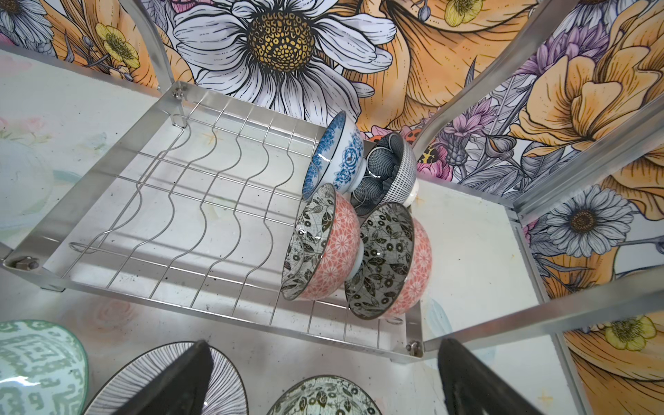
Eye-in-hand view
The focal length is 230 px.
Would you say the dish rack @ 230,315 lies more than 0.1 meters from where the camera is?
Yes
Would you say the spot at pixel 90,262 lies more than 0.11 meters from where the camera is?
Yes
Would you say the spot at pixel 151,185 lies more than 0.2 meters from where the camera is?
Yes
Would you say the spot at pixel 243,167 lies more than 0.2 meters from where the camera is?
Yes
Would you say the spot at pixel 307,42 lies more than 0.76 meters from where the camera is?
No
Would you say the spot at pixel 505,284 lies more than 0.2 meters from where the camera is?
Yes
